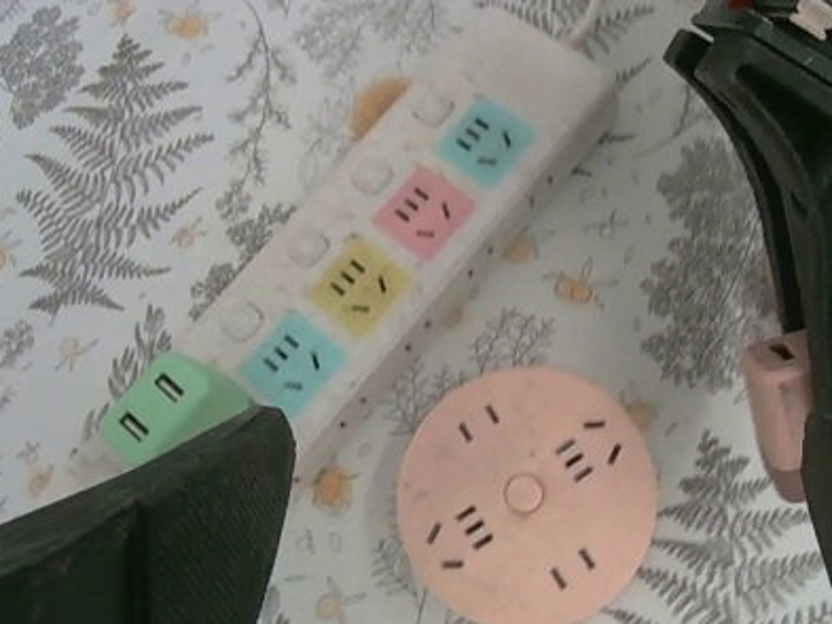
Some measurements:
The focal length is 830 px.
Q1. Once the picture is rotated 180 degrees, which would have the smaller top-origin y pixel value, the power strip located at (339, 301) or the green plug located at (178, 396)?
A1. The green plug.

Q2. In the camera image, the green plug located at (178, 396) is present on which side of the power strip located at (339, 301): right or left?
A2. Left.

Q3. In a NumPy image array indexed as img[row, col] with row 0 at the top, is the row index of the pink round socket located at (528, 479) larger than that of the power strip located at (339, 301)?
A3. Yes.

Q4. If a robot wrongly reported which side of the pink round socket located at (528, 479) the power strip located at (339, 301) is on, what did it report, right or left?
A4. Right.

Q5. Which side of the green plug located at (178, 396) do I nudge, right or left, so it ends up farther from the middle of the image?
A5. Right.

